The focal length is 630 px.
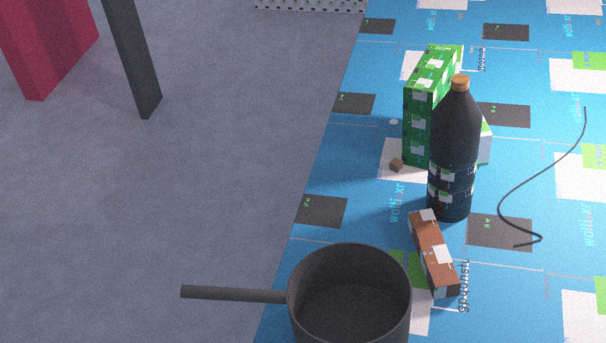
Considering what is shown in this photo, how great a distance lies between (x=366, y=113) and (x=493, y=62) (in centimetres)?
37.5

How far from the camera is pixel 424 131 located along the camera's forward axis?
1271 mm

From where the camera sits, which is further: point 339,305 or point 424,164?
point 424,164

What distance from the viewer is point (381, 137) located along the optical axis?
1431mm

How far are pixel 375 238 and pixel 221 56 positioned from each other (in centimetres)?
187.3

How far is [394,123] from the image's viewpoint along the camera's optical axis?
145.9cm

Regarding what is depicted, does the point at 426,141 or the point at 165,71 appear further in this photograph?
the point at 165,71

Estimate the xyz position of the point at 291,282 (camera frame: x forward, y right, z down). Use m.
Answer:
(1.026, -0.019, 0.181)

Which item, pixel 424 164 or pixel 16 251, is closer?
pixel 424 164

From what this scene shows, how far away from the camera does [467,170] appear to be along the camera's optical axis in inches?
44.76

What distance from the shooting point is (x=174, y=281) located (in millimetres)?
1966

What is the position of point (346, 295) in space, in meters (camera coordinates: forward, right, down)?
(1.122, 0.077, 0.221)

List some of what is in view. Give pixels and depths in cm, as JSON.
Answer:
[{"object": "box", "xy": [423, 101], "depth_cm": 122.2}, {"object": "bottle", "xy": [453, 152], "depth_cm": 110.3}]

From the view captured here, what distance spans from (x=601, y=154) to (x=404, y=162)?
413mm

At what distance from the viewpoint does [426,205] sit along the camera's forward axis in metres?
1.25

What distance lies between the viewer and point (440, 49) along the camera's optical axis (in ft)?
4.28

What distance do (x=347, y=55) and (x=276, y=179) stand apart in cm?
82.1

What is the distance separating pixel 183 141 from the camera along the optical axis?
246.8 cm
